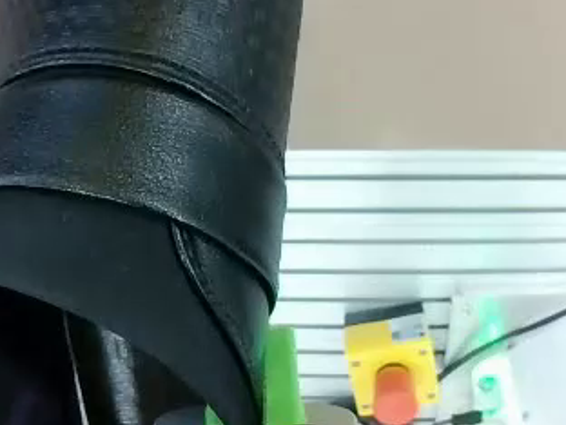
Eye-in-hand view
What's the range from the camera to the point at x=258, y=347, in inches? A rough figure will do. 4 in
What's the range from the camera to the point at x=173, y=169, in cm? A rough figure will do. 10 cm
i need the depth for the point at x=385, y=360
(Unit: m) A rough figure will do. 0.54 m
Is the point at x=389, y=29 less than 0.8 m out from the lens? yes
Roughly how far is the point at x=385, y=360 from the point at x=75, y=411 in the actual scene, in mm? 434 mm
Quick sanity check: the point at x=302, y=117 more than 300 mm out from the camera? yes
